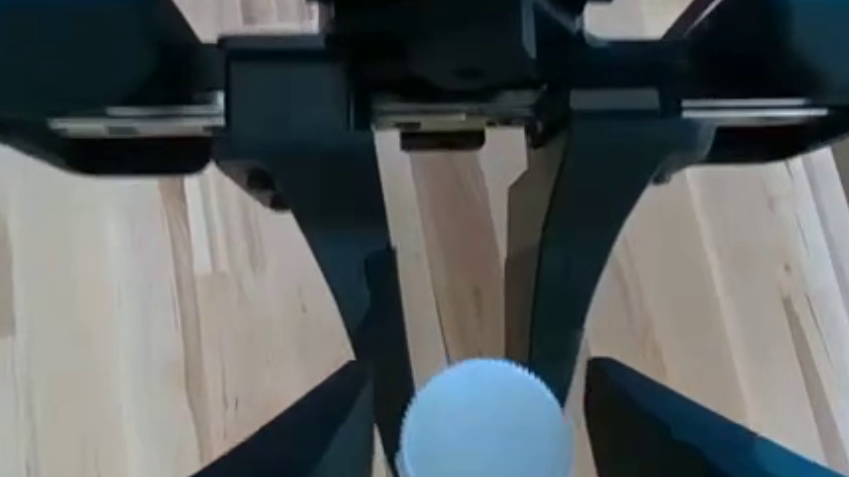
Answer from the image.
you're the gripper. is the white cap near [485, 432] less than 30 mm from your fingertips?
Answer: Yes
